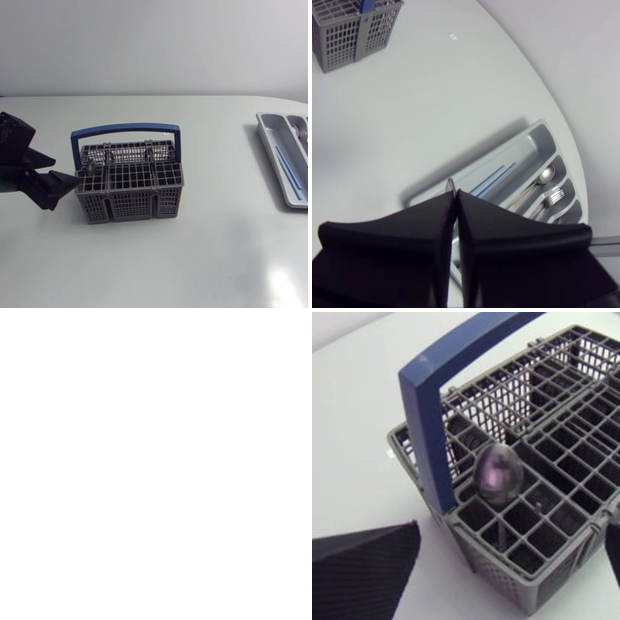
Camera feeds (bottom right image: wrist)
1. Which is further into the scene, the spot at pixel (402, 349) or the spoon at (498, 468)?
My answer is the spot at pixel (402, 349).
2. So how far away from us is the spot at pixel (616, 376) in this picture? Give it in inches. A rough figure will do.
That's 9 inches.
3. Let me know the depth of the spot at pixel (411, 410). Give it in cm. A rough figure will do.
Looks like 14 centimetres.
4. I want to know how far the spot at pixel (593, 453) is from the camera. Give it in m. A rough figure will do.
Around 0.20 metres.
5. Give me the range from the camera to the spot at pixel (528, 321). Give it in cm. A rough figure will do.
Around 13 centimetres.
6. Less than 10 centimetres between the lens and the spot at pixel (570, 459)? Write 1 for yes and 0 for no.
0
